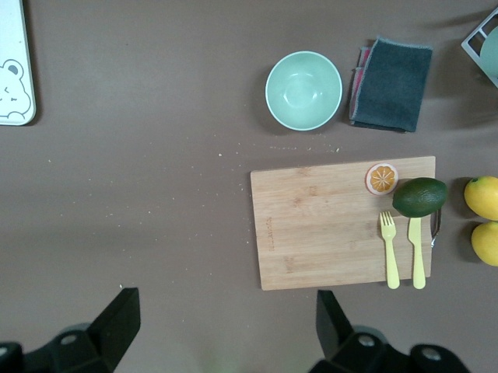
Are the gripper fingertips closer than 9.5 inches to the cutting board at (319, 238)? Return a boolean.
false
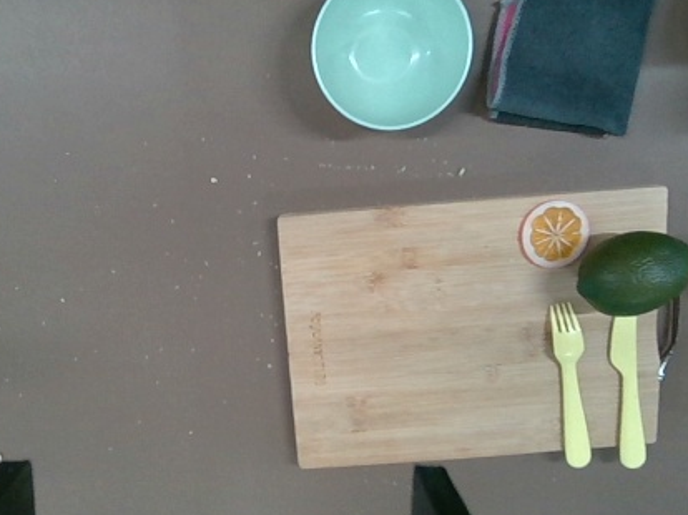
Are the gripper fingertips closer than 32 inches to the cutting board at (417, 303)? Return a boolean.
true
